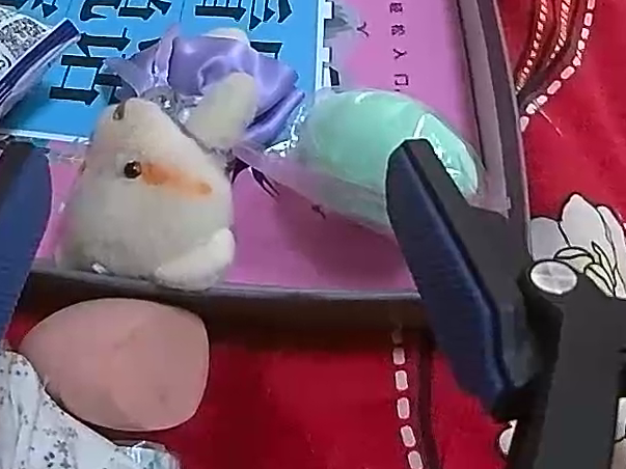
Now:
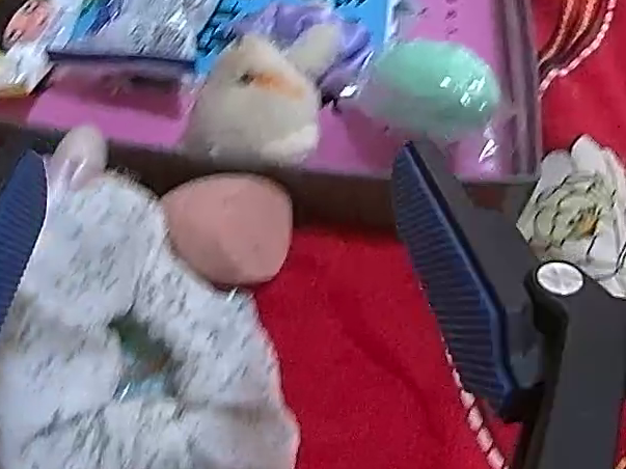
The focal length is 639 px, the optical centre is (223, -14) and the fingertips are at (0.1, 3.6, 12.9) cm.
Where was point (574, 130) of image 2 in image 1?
[562, 186]
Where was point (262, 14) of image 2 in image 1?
[156, 50]
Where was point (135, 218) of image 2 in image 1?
[5, 368]
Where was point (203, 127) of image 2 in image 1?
[82, 235]
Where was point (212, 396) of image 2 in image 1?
out of view
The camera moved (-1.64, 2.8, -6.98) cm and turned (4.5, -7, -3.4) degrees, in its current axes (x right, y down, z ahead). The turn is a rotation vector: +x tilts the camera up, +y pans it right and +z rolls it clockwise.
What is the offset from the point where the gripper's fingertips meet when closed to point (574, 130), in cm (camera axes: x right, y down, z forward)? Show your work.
Same point in image 1: (562, 186)
Lens distortion: noticeable, but triangulation still works here
With the camera's turn undone = (562, 186) rotated by (-4.5, 7, 3.4) degrees = (667, 286)
Shift in y = 286 - 130 = 156 px
Pixels from centre = 286 - (-14) = 300 px
Depth = (focal length × move down - pixels from centre × move ahead) / shift = (639 × 2.8 - 300 × (-6.98)) / 156 = (1789.2 - (-2094)) / 156 = 3883.2 / 156 = 24.9 cm
Right of the camera ≈ 15.7 cm
Down from the camera ≈ 6.4 cm
Offset = (right, down, depth) - fingertips = (15.7, 6.4, 24.9) - (0.1, 3.6, 12.9) = (15.6, 2.8, 12.0) cm
Between the fingers? no
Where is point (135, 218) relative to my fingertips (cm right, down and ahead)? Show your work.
Same point in image 1: (5, 368)
Lens distortion: too large to triangulate
Depth by eye ≈ 18.1 cm
Right of the camera ≈ -2.6 cm
Down from the camera ≈ 6.9 cm
Offset = (right, down, depth) - fingertips = (-2.6, 6.9, 18.1) - (0.1, 3.6, 12.9) = (-2.7, 3.3, 5.2) cm
Between the fingers? no
